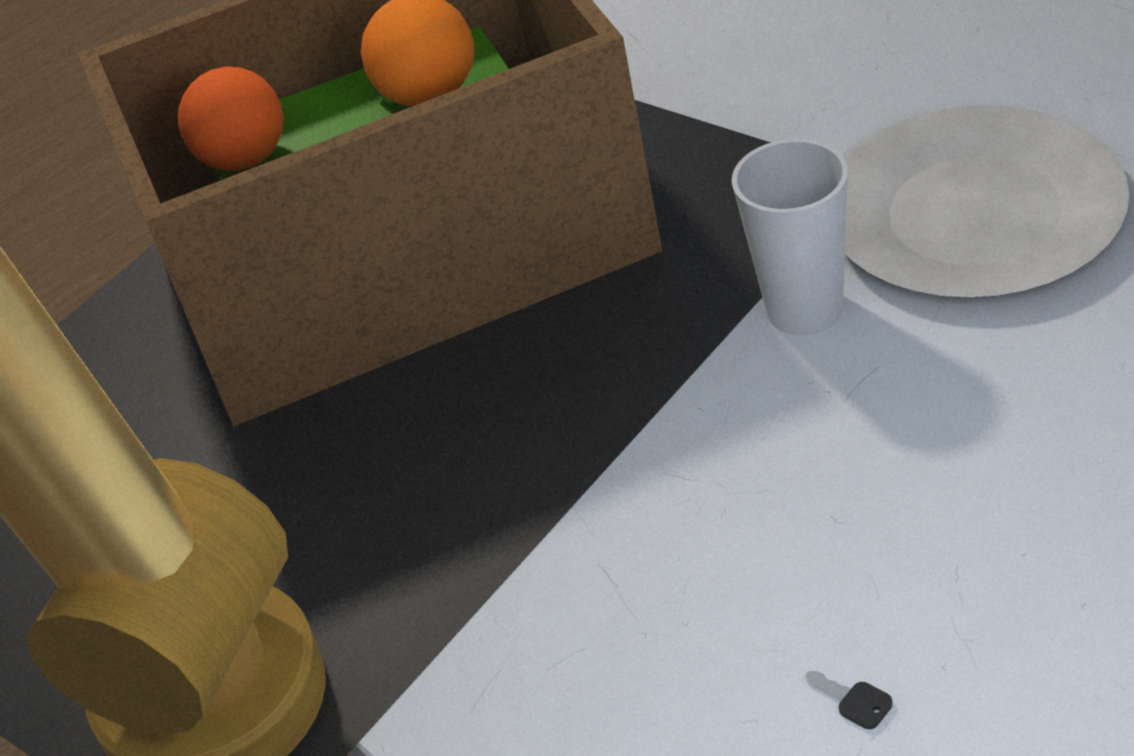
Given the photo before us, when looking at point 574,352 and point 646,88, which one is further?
point 646,88

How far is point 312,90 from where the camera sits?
1.27 m

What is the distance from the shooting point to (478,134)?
44.68 inches

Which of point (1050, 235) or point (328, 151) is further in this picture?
point (1050, 235)

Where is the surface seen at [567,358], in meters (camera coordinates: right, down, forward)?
(0.000, -0.012, 1.191)

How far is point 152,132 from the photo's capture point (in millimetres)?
1268

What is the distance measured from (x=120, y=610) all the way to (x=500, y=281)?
383mm

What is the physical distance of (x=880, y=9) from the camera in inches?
55.17

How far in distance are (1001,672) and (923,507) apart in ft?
0.39

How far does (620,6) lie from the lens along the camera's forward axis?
1.46m

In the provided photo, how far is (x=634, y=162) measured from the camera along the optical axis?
3.918 ft

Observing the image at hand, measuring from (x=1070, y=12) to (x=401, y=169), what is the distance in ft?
1.74

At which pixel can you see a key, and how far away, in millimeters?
(855,699), 969 millimeters

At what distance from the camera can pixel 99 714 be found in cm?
98.2

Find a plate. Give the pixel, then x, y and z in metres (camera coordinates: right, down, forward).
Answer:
[981,201], at (0.267, -0.114, 1.223)

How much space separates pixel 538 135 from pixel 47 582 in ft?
1.30

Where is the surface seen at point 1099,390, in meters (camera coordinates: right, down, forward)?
(0.307, 0.007, 1.096)

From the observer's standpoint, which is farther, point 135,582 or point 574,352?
point 574,352

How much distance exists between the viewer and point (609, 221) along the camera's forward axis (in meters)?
1.22
